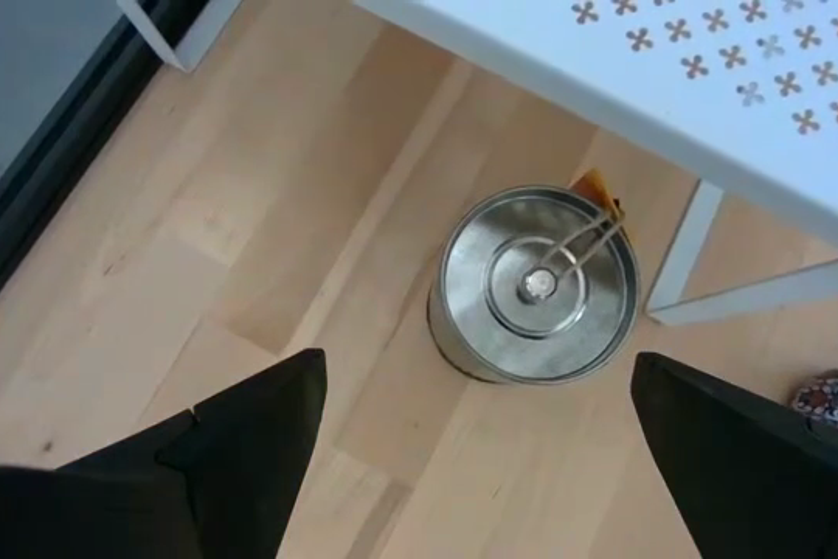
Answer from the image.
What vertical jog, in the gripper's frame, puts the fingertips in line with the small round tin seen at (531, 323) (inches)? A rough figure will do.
It's 1 in down.
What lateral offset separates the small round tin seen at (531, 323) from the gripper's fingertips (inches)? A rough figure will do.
Estimate: 1 in to the right.
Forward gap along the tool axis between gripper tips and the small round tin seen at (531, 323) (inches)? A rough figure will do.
Around 3 in forward.
